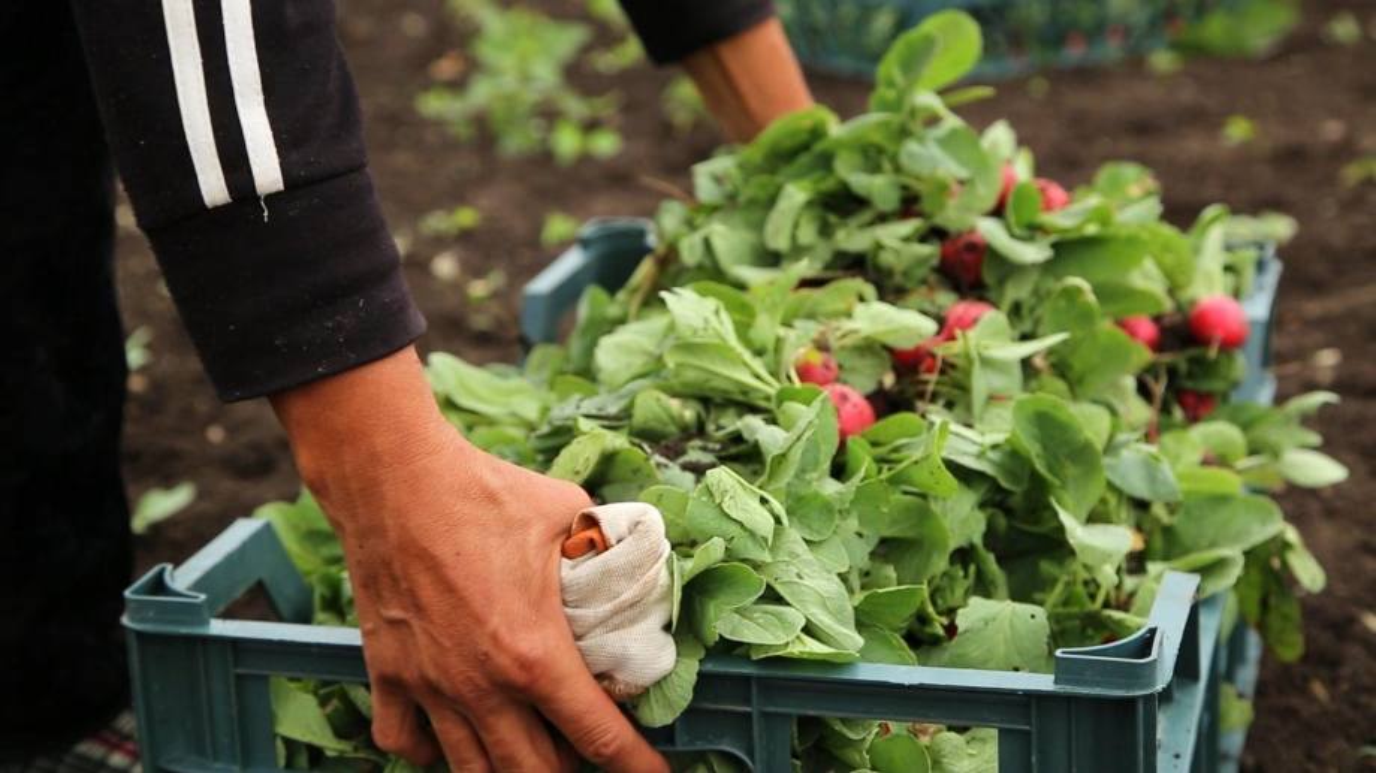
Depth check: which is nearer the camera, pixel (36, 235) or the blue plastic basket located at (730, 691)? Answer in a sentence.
It looks like the blue plastic basket located at (730, 691) is nearer.
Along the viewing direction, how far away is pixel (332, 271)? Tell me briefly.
Somewhere near 832 millimeters.
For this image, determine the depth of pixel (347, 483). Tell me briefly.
Maybe 848 millimeters.
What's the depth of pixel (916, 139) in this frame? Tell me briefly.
Depth: 1156 millimeters.
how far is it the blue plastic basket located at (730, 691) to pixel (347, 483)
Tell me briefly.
153 millimeters or so.
